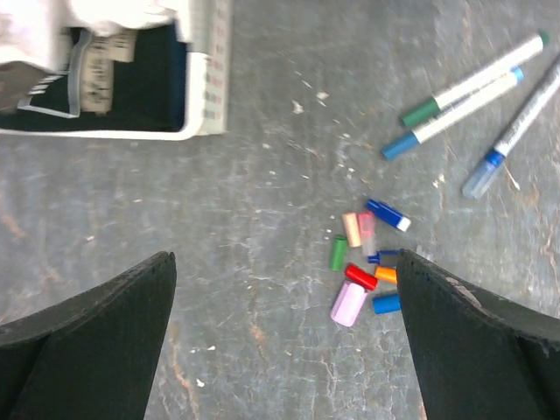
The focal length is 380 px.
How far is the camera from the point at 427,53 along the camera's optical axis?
1.030ft

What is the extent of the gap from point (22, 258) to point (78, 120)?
0.246 m

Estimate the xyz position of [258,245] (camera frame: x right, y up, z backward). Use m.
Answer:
(-0.021, -0.035, -0.379)

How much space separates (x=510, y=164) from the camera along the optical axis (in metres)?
0.309

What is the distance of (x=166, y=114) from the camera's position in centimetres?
30.8

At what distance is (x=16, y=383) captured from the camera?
2.48 inches

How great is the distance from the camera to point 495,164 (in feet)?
0.994

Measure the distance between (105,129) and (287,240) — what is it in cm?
18.7

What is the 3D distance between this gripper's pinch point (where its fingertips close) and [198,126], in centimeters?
17.3

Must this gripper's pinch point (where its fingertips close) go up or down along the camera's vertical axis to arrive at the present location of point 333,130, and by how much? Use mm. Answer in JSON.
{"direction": "up", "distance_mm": 91}

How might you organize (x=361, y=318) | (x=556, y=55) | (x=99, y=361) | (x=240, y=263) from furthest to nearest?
(x=240, y=263)
(x=361, y=318)
(x=556, y=55)
(x=99, y=361)

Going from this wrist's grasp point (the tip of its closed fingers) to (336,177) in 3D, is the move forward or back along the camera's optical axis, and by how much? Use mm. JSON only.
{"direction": "forward", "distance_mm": 200}

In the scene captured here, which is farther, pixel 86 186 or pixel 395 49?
pixel 86 186

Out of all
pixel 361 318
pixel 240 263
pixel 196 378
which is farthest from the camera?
pixel 196 378

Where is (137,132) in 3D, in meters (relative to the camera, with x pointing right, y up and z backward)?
(-0.113, 0.062, -0.304)

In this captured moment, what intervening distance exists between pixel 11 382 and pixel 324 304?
0.327 meters

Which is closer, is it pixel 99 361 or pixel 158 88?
pixel 99 361

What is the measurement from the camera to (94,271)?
437 mm

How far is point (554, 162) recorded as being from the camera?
0.300 m

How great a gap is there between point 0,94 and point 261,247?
0.840 feet

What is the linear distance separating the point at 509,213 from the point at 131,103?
0.331 metres

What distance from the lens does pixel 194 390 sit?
425 mm

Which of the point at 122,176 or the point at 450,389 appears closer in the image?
the point at 450,389

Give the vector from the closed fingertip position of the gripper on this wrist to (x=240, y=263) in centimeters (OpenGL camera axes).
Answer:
(-4.2, -3.6, -23.8)

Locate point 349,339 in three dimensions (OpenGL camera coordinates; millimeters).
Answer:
(68, -126, -368)

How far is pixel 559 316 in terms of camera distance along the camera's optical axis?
1.033 ft

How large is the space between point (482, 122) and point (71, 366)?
0.331m
